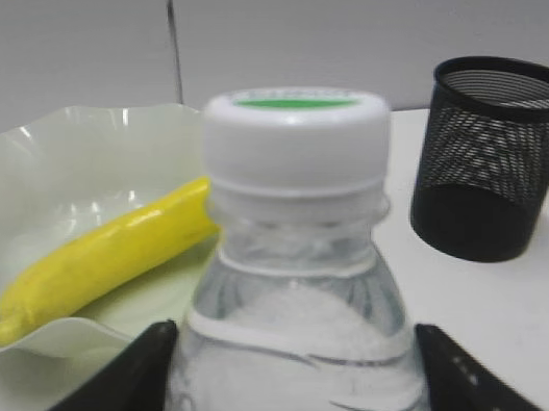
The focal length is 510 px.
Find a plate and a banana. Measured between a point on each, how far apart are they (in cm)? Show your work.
Plate: at (52, 168), depth ≈ 33.6 cm
Banana: at (104, 260), depth ≈ 26.2 cm
Gap across the image ≈ 8.1 cm
Depth gap = 33.6 - 26.2 = 7.4 cm
Straight-line distance = √(gap across the image² + depth gap²) = √(8.1² + 7.4²) = 11.0 cm
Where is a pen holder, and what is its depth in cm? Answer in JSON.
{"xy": [495, 157], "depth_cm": 28.6}
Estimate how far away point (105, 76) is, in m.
0.427
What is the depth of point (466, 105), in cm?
28.1
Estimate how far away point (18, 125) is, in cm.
43.1
